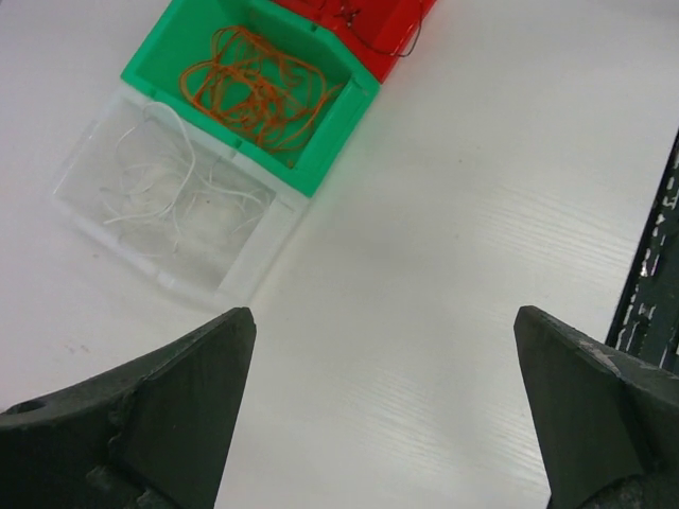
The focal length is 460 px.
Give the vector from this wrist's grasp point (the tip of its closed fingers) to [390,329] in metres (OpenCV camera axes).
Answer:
(0.032, 0.048, 0.260)

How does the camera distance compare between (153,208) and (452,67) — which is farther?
(153,208)

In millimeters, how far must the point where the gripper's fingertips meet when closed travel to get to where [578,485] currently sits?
73

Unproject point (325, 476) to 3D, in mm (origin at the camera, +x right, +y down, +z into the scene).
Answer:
(-12, 195, 404)

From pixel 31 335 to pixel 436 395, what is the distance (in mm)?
396

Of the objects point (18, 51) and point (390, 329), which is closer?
point (390, 329)

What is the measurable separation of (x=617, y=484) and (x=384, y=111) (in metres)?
0.398

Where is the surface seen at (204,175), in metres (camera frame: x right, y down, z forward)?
(-0.124, -0.073, 0.442)

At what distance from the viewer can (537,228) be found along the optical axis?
0.392 meters

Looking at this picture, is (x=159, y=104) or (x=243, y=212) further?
(x=243, y=212)

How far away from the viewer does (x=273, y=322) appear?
1.413 feet

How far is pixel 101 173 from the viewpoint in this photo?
426 millimetres

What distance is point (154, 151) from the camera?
1.469 feet

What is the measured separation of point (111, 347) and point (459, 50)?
17.19 inches

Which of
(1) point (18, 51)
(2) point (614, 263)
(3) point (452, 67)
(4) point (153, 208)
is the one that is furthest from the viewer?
(1) point (18, 51)

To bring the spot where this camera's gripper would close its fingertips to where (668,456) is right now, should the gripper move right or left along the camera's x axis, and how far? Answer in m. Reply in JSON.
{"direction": "right", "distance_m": 0.034}

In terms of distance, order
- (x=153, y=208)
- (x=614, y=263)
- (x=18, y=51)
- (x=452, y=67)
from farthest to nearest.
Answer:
1. (x=18, y=51)
2. (x=153, y=208)
3. (x=452, y=67)
4. (x=614, y=263)

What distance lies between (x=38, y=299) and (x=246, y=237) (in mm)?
222

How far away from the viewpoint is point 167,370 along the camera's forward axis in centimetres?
9.5

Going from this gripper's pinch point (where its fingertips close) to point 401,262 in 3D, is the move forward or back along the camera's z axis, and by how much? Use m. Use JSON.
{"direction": "forward", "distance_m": 0.265}

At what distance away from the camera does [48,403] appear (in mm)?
81

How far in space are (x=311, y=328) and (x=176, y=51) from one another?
0.274 metres

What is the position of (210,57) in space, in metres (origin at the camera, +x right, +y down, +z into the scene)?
(-0.121, -0.187, 0.450)

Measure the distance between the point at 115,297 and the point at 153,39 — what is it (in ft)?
0.783

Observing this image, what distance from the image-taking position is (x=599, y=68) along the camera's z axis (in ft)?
1.304

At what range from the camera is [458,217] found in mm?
408

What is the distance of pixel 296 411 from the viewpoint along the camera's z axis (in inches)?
16.38
